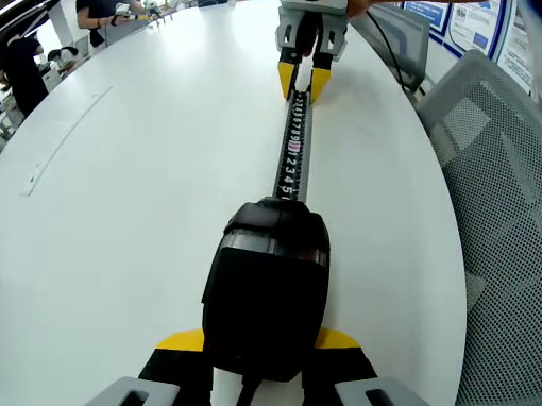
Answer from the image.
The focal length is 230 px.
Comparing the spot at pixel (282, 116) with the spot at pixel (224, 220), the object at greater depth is the spot at pixel (282, 116).
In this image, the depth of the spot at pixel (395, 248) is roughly 17 cm.
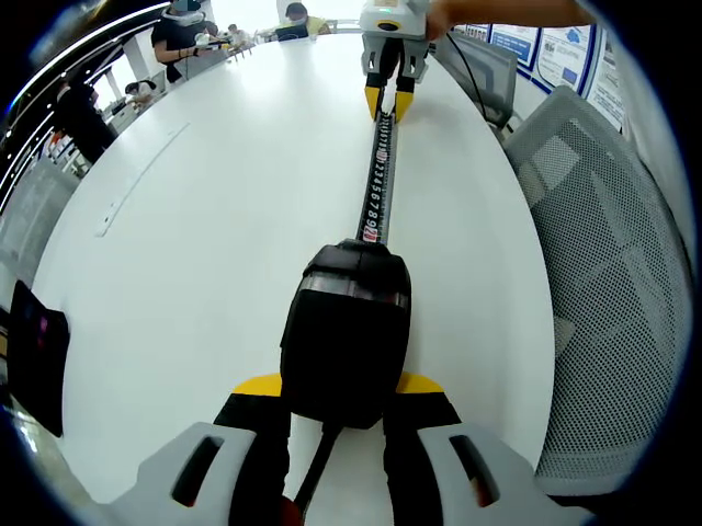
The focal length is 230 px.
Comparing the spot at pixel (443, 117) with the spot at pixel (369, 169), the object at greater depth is the spot at pixel (443, 117).
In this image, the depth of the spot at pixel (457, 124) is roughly 28 cm.
